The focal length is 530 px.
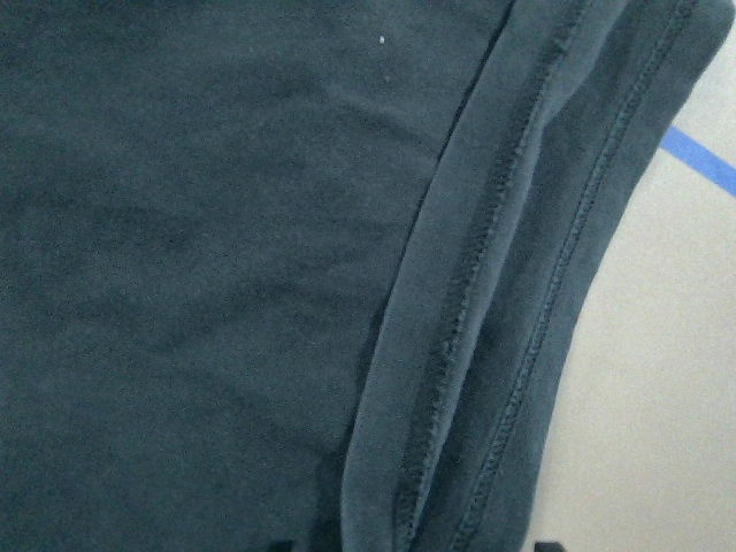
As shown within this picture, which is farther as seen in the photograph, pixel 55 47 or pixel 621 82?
pixel 621 82

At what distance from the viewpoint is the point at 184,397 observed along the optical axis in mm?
149

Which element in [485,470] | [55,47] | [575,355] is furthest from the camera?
[575,355]

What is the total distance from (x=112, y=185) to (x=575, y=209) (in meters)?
0.144

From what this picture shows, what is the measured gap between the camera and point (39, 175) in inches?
5.54

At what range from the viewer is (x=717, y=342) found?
0.651ft

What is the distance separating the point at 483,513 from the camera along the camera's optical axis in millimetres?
162

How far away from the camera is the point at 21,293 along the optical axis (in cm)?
13.9

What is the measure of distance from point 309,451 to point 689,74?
18.1 centimetres

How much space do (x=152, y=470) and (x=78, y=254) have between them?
0.062 m

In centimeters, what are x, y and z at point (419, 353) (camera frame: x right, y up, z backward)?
(1.5, -2.4, -16.0)

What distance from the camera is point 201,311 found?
15.1cm

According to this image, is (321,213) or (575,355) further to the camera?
(575,355)

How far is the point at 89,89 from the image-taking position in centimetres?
14.5

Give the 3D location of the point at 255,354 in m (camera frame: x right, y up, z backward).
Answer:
(-0.033, -0.023, -0.154)

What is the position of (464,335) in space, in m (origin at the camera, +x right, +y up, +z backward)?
(0.029, -0.019, -0.164)

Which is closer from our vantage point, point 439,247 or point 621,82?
point 439,247

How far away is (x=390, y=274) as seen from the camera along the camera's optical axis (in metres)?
0.164

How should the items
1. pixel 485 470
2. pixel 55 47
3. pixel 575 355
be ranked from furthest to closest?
1. pixel 575 355
2. pixel 485 470
3. pixel 55 47

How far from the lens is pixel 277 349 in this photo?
15.5 centimetres

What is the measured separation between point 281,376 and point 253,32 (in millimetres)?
102

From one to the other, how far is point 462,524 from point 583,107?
143 millimetres
